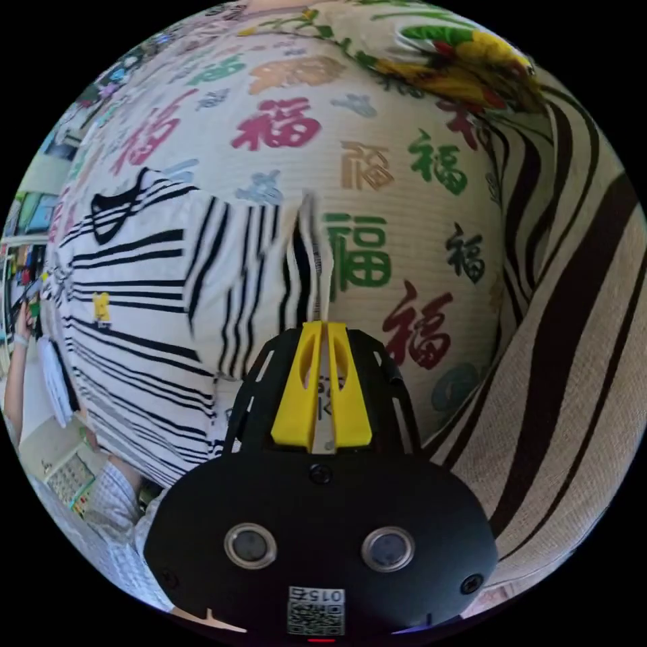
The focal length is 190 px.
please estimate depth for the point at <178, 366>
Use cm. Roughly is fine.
18 cm.
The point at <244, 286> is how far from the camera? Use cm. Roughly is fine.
17 cm.
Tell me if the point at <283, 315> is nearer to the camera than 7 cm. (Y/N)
N.
